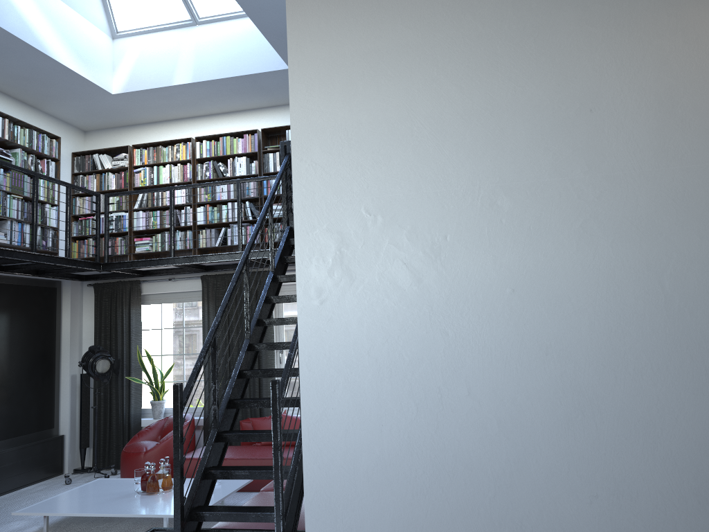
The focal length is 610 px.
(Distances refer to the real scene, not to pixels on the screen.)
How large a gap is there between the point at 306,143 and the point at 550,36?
118cm

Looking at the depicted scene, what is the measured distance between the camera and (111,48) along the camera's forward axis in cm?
738

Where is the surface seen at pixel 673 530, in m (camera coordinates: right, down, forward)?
(1.21, 1.10, 2.34)

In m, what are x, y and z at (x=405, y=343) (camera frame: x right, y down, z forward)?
(0.22, 0.44, 2.65)

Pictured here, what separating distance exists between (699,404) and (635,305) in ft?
1.44

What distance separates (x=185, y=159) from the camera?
7.88 metres

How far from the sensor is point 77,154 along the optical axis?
8332 millimetres

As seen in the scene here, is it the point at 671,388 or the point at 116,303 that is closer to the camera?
the point at 671,388

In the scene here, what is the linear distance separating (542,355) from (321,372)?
944 mm

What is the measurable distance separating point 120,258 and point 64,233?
2.50ft

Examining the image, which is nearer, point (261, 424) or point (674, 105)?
point (674, 105)

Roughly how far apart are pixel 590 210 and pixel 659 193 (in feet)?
0.90

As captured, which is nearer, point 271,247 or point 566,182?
point 566,182

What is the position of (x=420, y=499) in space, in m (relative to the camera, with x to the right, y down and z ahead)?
(0.28, 1.07, 2.55)

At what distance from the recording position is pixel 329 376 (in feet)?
8.87

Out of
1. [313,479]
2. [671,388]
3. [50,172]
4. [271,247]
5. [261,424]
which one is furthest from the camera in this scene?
[50,172]

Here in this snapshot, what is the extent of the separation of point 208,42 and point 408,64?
4976mm

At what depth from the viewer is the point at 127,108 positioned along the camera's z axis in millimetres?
7806

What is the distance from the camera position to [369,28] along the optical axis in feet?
9.43

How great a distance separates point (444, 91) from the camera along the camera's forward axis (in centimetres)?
276

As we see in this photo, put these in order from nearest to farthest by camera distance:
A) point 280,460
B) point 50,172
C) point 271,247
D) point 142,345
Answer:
point 280,460, point 271,247, point 50,172, point 142,345

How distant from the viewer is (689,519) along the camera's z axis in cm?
233

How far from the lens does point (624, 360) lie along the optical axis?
245 cm
